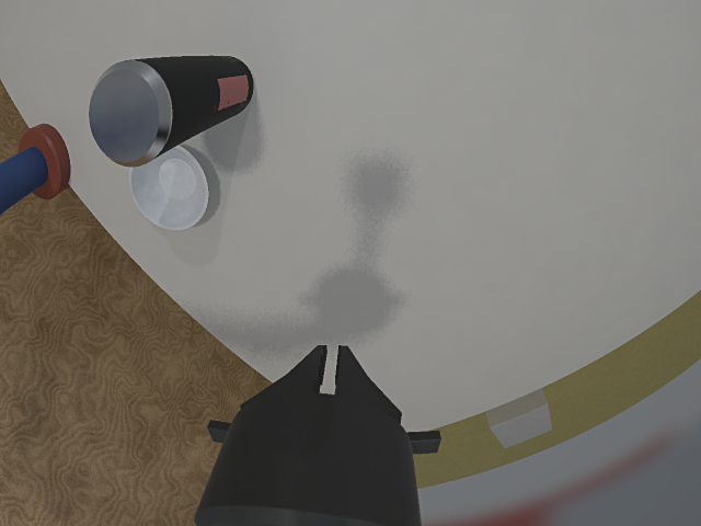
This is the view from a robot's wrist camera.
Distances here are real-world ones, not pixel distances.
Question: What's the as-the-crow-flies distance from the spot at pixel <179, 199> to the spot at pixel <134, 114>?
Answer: 17.8 cm.

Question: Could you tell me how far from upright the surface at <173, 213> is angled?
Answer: 43°.

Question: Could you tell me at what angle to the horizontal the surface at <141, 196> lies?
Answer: 49°.

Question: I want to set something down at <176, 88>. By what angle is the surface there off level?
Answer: 90°.

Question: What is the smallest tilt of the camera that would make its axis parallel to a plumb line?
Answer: 35°.

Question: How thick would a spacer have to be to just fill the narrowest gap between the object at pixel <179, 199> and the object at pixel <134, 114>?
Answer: 2.8 cm.

